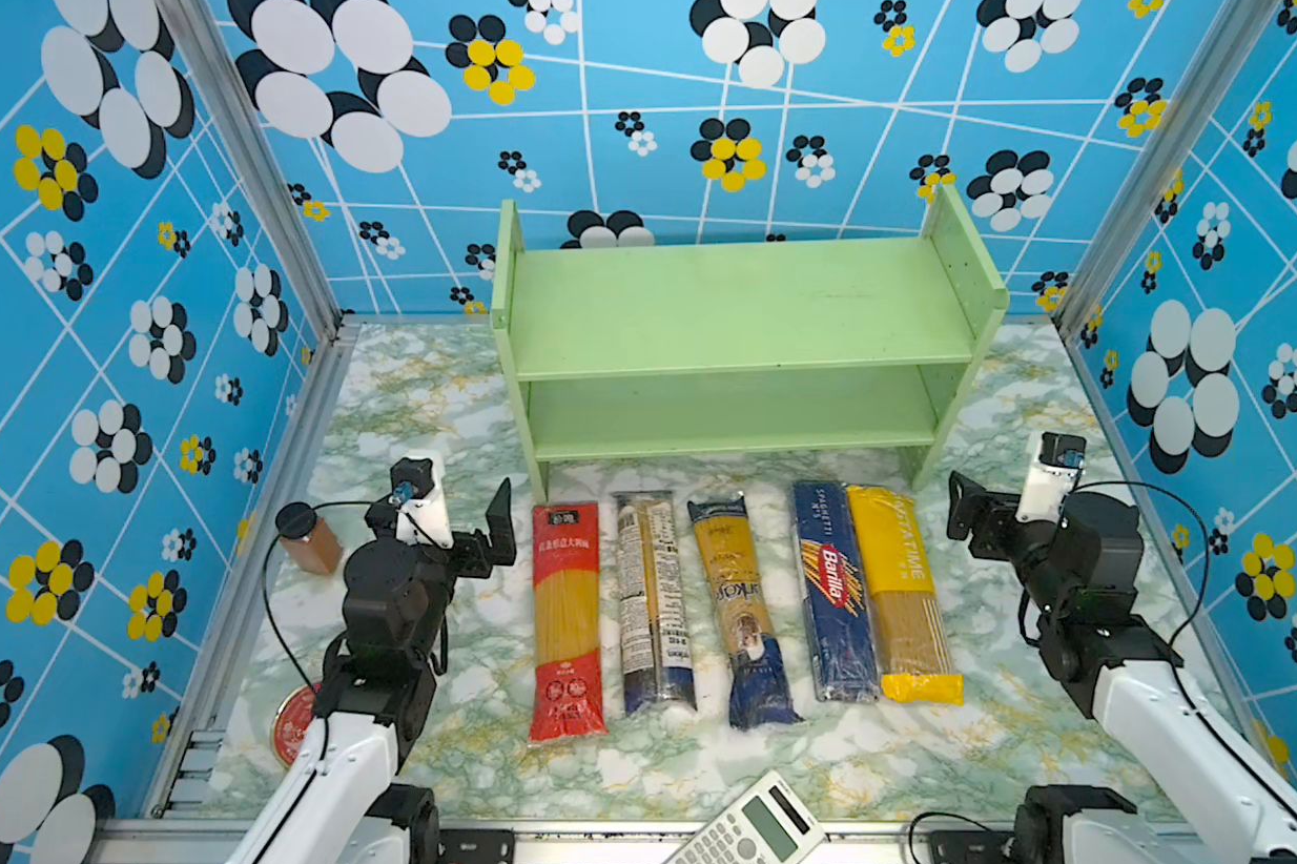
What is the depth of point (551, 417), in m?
0.938
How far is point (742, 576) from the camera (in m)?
0.917
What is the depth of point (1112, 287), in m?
1.153
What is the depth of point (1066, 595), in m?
0.642
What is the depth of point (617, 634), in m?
0.903
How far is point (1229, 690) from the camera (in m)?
0.907
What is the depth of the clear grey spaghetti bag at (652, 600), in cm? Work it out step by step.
Edge pixels: (643, 493), (661, 707)
True size: about 25.8 cm
Size in pixels = sqrt((661 - 643)^2 + (707 - 493)^2) = 215 px
Focal length: about 770 px
Depth = focal length * true size / size in pixels = 770 * 25.8 / 215 = 92.4 cm
